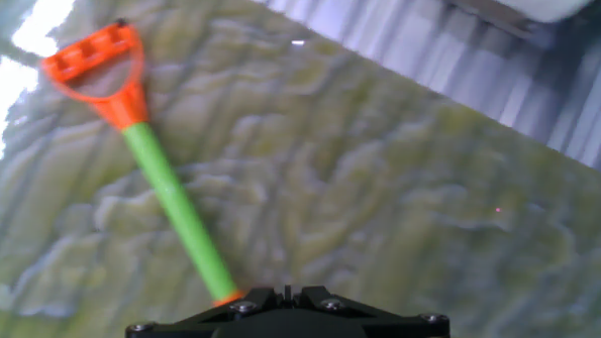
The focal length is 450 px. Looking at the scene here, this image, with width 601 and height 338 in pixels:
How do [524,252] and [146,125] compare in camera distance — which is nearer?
[146,125]

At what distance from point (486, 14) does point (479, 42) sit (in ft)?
0.088

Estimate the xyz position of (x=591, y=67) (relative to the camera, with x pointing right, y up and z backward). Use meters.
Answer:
(0.298, 0.105, -0.472)

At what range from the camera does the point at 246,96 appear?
42.0 centimetres

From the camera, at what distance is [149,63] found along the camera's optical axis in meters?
0.409

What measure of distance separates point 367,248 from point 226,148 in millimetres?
163

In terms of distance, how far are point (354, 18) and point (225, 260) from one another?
0.258 meters

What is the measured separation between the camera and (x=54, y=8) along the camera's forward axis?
0.397 m

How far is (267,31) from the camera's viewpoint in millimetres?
424

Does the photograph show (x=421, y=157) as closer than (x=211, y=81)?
No

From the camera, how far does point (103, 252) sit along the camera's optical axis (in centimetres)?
40.2

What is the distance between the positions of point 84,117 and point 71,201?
74 millimetres

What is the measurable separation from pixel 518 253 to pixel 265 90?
11.65 inches

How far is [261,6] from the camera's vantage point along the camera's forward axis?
0.424 metres

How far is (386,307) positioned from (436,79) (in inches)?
8.90

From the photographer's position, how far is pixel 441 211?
446mm

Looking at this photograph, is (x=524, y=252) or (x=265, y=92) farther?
(x=524, y=252)

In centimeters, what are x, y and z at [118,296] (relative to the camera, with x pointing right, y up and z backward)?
(-16.1, -11.2, -40.4)

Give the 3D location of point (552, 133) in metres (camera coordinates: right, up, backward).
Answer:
(0.253, 0.036, -0.464)

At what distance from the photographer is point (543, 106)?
0.463 metres

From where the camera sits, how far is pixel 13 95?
392 mm
